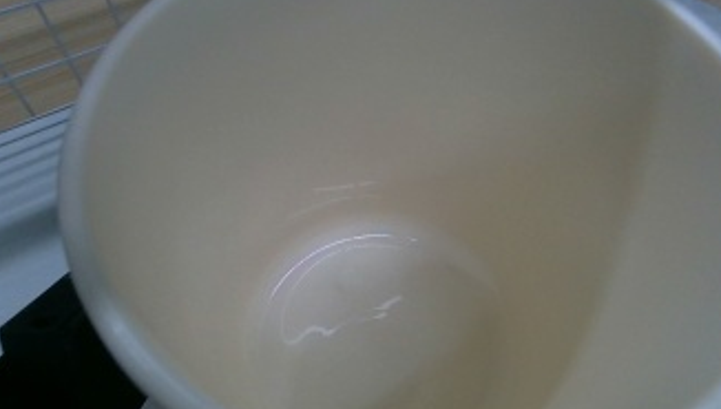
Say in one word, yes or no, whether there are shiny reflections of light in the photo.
Yes
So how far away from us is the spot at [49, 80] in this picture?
around 242 millimeters
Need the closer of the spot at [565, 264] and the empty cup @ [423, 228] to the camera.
the spot at [565, 264]
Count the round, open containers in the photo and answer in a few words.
One container
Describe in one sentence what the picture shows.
The picture is a close-up look down into a smooth, cream-coloured cup-like container, with part of a wire grid, a pale ridged surface and something black visible at the left.
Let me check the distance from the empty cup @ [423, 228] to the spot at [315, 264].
around 33 millimeters
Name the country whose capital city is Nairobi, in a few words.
Kenya
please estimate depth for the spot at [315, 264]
around 135 millimeters
